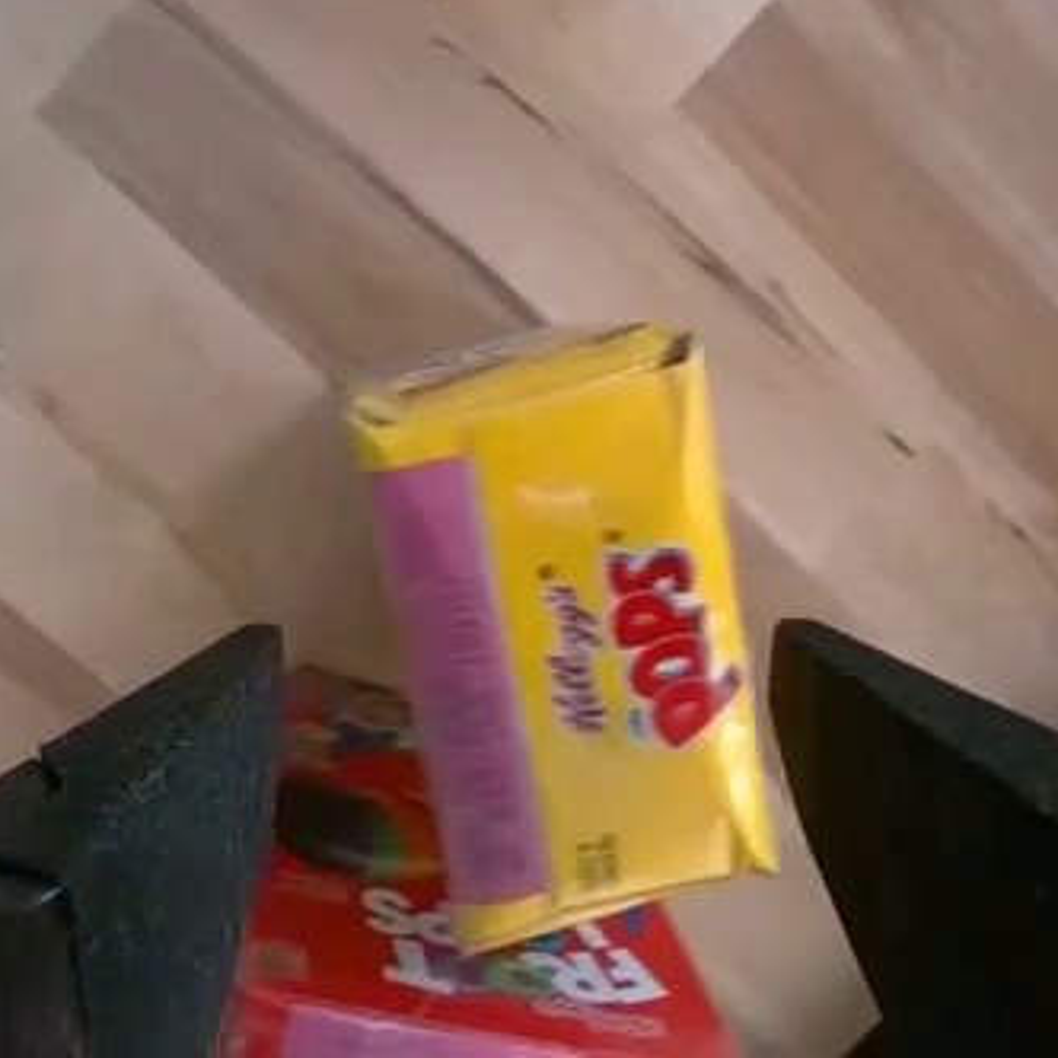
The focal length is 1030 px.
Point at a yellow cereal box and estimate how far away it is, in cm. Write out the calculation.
Pixel: (568, 677)
Opposite edges: (402, 666), (738, 594)
Size in pixels = √((738 - 402)² + (666 - 594)²) = 344 px
Actual size ≈ 3.9 cm
Distance = focal length · actual size / size in pixels = 1030 · 3.9 / 344 = 11.7 cm
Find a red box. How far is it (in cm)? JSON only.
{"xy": [457, 979], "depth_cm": 13.8}
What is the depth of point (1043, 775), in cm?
7.0
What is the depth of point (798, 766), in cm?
9.9
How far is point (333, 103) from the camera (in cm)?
22.5
